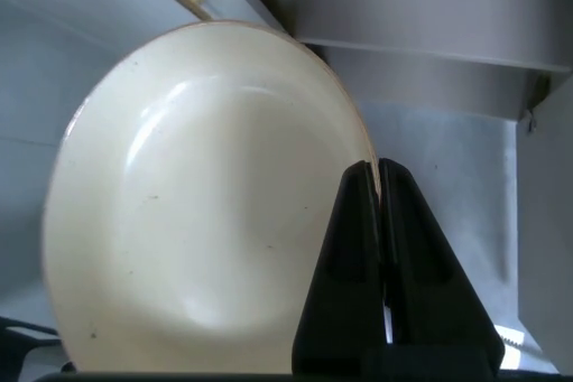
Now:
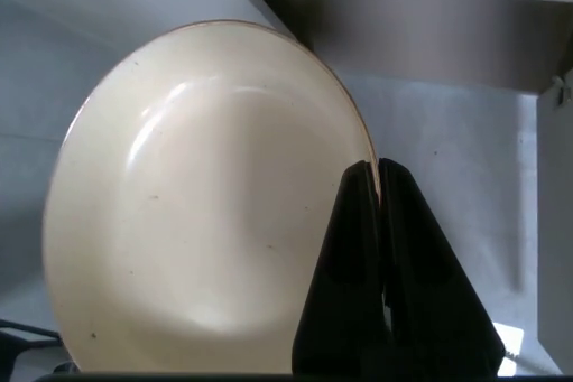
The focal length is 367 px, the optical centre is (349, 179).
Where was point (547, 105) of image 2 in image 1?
[522, 131]
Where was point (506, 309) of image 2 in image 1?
[495, 298]
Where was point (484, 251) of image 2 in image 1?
[476, 249]
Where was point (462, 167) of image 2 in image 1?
[457, 179]
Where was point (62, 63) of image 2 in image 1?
hidden
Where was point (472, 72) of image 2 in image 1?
[463, 102]
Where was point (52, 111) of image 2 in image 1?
hidden
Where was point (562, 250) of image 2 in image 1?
[533, 245]
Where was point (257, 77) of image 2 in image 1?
moved
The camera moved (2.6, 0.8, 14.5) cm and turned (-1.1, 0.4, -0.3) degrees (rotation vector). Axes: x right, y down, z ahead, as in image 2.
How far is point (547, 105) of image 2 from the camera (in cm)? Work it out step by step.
In image 1: (522, 131)
Lens distortion: small
Corrected for the turn = (522, 131) rotated by (1.1, -0.4, 0.3) degrees = (520, 125)
Disparity in x = 520 - 547 = -27 px
Pixels from centre = 520 - 349 = 171 px
Depth = (focal length * move right - pixels from centre * move ahead) / disparity = (367 * 2.6 - 171 * 14.5) / (-27) = (954.2 - 2479.5) / (-27) = -1525.3 / (-27) = 56.5 cm
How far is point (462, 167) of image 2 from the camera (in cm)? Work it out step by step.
In image 1: (457, 179)
Lens distortion: small
Corrected for the turn = (457, 179) rotated by (1.1, -0.4, 0.3) degrees = (454, 173)
Disparity in x = 454 - 462 = -8 px, too small to triangulate
Depth by eye: about 71.7 cm
